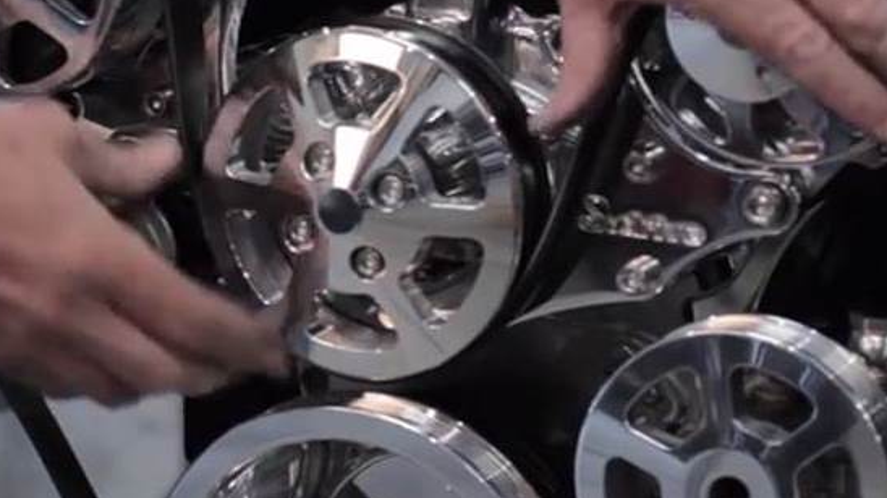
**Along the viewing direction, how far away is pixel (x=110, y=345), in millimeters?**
Roughly 1492mm from the viewpoint.

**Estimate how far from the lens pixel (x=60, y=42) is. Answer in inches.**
69.9in from the camera.

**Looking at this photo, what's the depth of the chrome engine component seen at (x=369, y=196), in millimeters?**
1708mm or so.

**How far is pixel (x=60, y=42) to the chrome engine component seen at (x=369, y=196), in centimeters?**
Just about 18.3cm.

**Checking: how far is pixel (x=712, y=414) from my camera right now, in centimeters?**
166.5cm, roughly.

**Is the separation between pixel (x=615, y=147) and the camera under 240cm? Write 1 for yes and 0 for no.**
1

